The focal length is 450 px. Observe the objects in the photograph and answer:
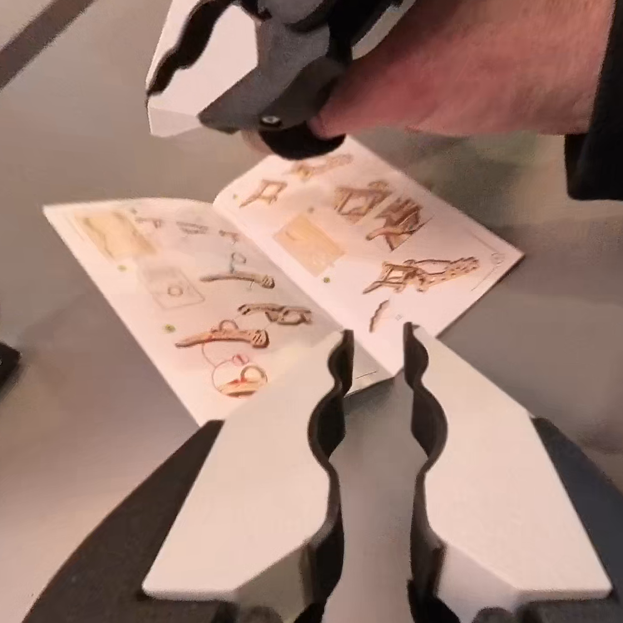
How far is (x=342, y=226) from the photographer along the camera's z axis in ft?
0.846

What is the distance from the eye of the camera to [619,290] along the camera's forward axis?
0.191 m

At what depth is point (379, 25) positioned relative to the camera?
0.139 meters

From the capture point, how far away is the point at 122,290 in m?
0.213

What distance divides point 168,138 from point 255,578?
1.084 feet

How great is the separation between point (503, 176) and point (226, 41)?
15.0cm

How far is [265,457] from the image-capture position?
8.4cm

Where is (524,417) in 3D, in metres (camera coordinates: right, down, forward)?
(0.045, 0.022, 0.086)

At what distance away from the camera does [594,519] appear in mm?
62

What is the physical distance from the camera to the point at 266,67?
0.515 ft

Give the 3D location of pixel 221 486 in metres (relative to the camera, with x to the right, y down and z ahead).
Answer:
(-0.015, 0.031, 0.078)

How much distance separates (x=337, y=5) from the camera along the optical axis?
13.7 centimetres

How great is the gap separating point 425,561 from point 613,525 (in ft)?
0.102

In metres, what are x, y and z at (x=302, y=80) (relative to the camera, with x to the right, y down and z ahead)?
(0.000, -0.067, 0.148)

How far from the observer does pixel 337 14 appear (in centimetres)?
13.8

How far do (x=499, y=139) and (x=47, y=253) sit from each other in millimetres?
284
